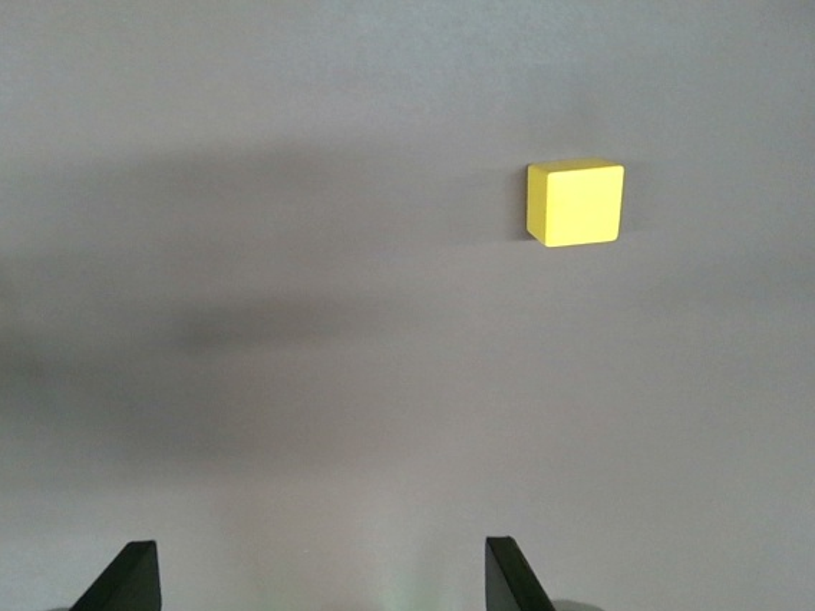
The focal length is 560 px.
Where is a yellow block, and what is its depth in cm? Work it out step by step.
Position in the image: (574, 194)
Edge pixels: (528, 202), (620, 202)
Size in pixels = 620 − 528 = 92 px
Actual size ≈ 6.0 cm
Depth = focal length × actual size / size in pixels = 560 × 6.0 / 92 = 36.5 cm
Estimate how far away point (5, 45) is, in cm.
36.8
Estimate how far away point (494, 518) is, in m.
0.54
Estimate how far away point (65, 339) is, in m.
0.46
